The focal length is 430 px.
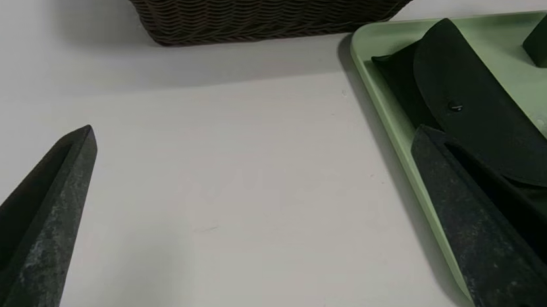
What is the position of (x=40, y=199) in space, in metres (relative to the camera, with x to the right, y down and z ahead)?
(-0.048, 0.010, 0.082)

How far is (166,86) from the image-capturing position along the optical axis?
343 mm

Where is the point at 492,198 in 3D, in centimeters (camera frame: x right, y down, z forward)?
(4.7, 1.0, 9.9)

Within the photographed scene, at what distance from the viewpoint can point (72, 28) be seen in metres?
0.365

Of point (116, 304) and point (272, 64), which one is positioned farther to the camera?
point (272, 64)

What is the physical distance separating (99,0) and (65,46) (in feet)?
0.223

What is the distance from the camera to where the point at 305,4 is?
0.352 m

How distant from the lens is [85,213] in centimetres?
27.3

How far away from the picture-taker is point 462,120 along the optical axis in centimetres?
32.3

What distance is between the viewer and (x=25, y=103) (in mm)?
313

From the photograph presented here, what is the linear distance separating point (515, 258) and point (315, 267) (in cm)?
20.3

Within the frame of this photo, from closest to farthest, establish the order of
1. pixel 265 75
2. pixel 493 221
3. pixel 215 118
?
pixel 493 221 < pixel 215 118 < pixel 265 75

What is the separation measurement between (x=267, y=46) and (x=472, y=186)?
0.309 m

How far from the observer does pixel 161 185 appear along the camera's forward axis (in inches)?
11.53

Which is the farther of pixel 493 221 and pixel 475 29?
pixel 475 29

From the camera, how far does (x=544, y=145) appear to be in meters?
0.309

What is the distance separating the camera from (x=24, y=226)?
0.248ft

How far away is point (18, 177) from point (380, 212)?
256mm

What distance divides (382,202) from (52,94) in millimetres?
267

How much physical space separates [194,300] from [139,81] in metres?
0.184

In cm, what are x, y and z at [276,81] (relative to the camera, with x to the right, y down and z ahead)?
(0.1, -6.1, 36.4)

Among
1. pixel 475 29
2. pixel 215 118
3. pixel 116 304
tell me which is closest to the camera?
pixel 116 304

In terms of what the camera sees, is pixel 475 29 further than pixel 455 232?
Yes
